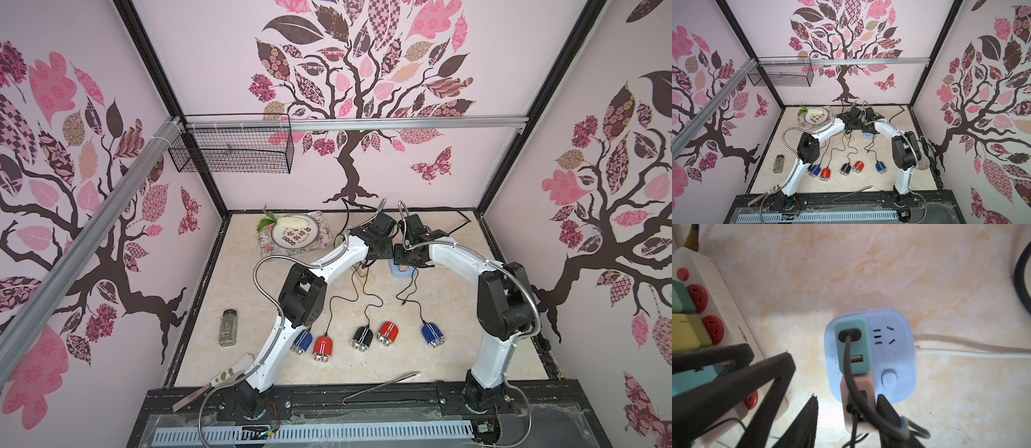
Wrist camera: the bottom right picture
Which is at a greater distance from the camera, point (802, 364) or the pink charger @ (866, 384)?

point (802, 364)

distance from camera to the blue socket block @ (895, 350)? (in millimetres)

about 136 mm

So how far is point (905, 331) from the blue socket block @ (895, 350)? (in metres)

about 0.021 m

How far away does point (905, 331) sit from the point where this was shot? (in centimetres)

about 13.4 cm

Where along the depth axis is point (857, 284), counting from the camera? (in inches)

about 6.7 in

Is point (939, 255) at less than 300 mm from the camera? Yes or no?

yes

